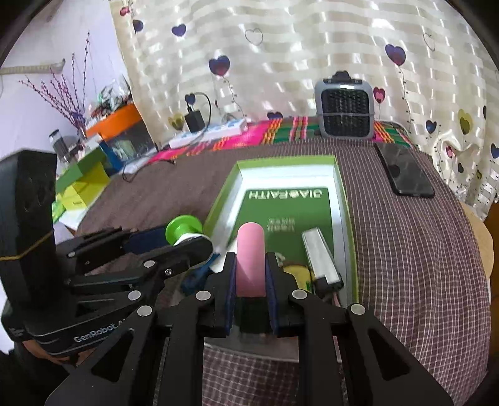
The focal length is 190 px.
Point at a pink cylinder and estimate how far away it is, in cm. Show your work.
Pixel: (250, 250)
Opposite edges: (236, 260), (265, 259)
Size in the image = √((265 − 236)² + (260 − 259)²) = 29 px
True size ≈ 1.7 cm
Depth = focal length × true size ÷ size in the image = 190 × 1.7 ÷ 29 = 11.1 cm
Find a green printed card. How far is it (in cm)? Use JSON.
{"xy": [287, 209], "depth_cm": 23.7}
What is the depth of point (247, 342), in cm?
13.4
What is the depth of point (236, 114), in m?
0.558
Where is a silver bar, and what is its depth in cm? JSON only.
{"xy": [319, 253], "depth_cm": 15.8}
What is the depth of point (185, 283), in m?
0.155
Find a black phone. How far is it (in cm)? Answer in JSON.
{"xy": [404, 174], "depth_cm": 22.0}
